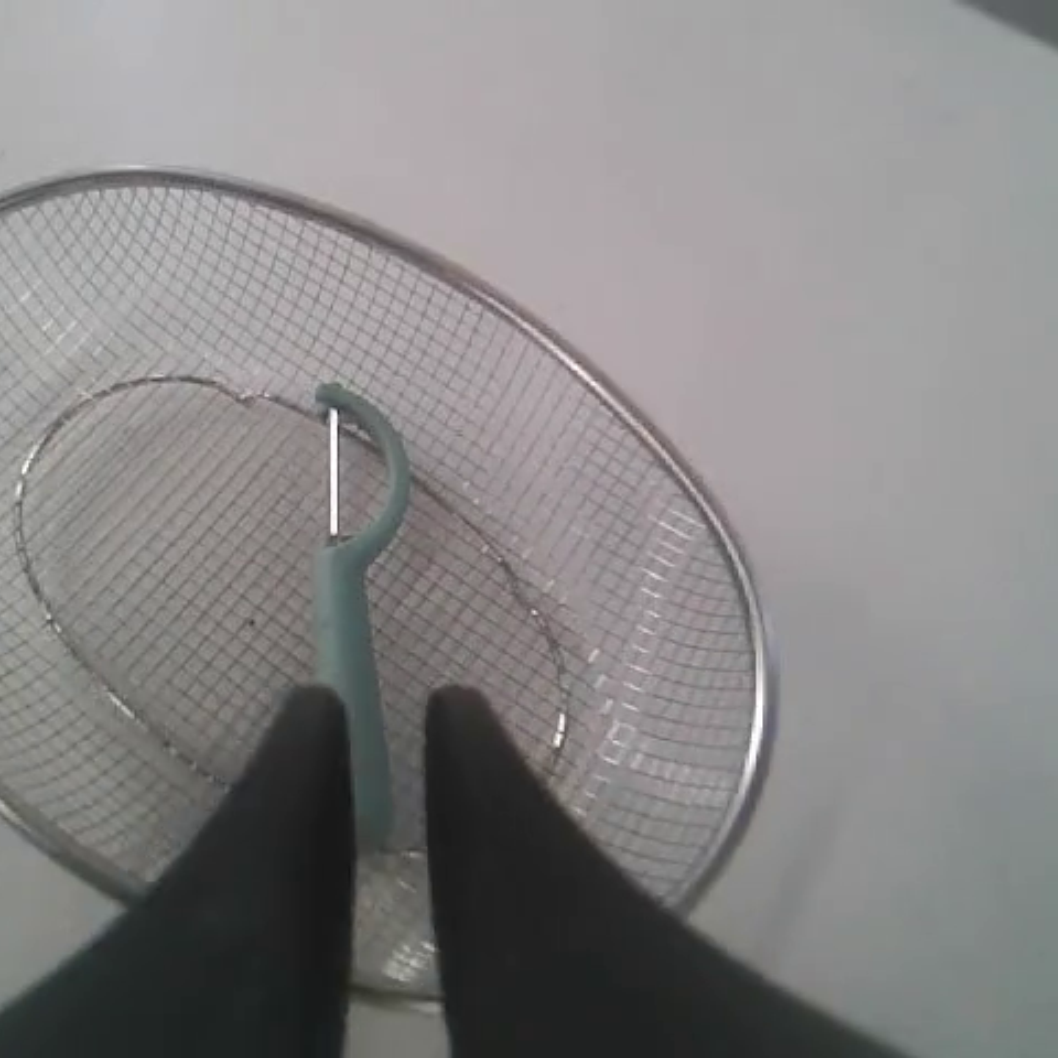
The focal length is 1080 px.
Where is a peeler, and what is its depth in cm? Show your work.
Pixel: (347, 598)
Opposite edges: (360, 851), (365, 400)
Apparent span = √((365 − 360)² + (851 − 400)²) = 451 px
Actual span ≈ 15.7 cm
Distance from the camera = focal length × actual span ÷ apparent span = 1080 × 15.7 ÷ 451 = 37.6 cm
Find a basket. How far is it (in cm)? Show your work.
Pixel: (750, 640)
Opposite edges: (78, 876), (495, 291)
Apparent span = √((495 − 78)² + (876 − 291)²) = 718 px
Actual span ≈ 21.7 cm
Distance from the camera = focal length × actual span ÷ apparent span = 1080 × 21.7 ÷ 718 = 32.6 cm
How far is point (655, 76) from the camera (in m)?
0.49
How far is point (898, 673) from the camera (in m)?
0.38
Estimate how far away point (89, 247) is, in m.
0.39
